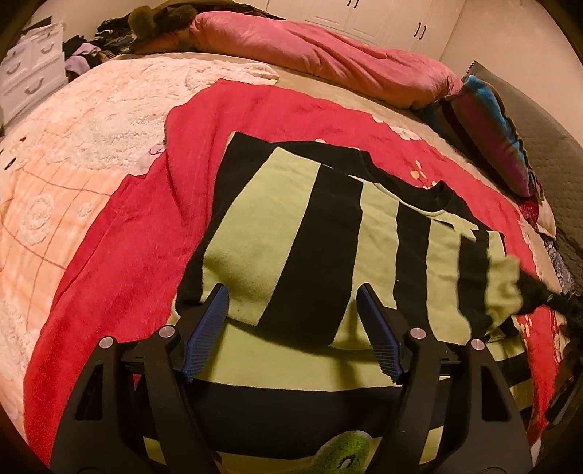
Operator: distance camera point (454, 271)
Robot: roughly 17.6 centimetres
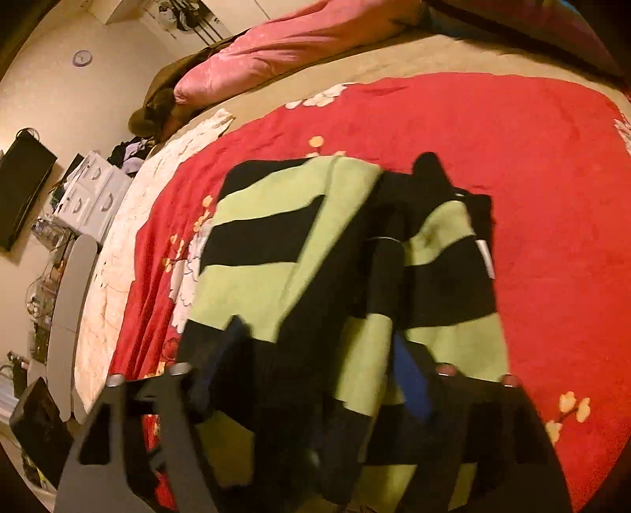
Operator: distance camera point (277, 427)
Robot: roughly 8.5 centimetres
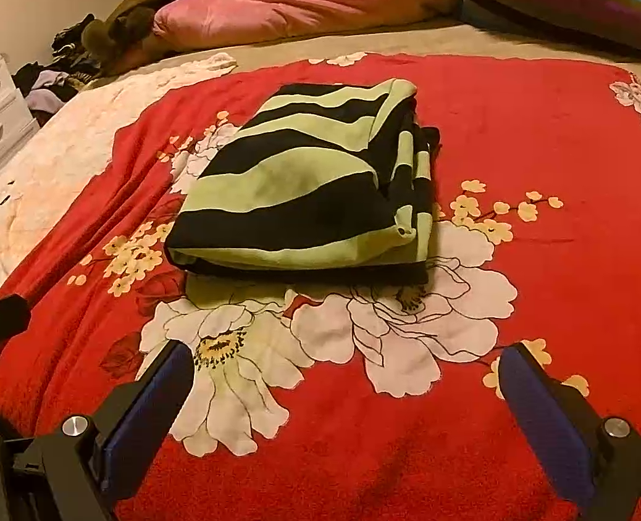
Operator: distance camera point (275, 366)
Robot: roughly 23.8 centimetres
